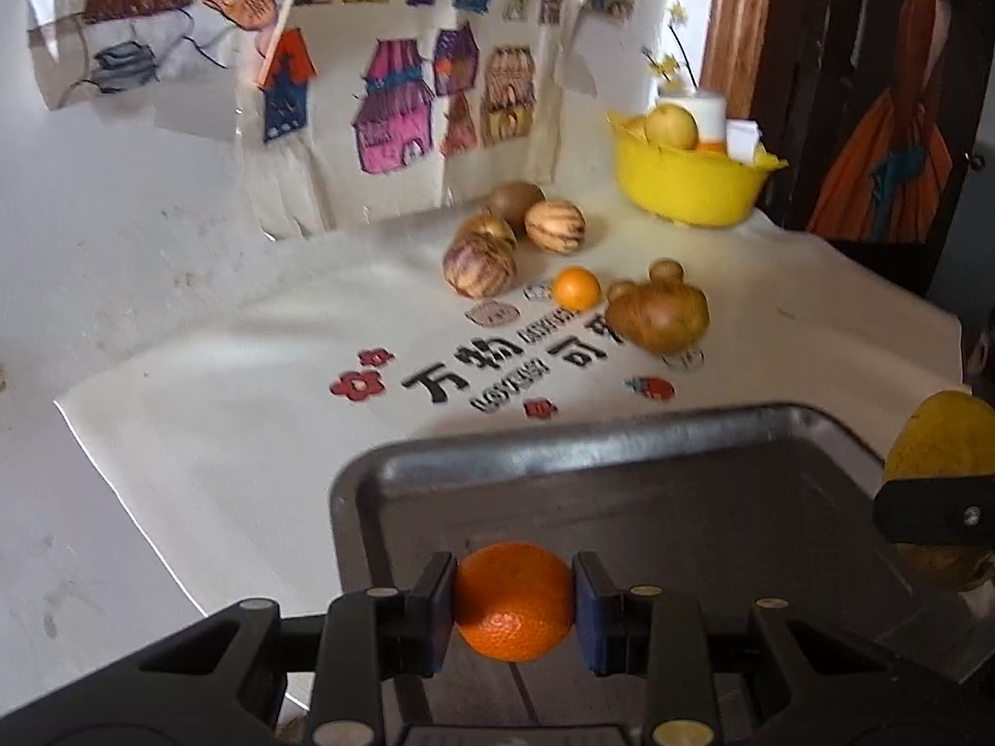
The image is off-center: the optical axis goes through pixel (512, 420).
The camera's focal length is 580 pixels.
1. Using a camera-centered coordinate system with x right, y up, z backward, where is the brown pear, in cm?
(9.3, 7.4, -36.1)
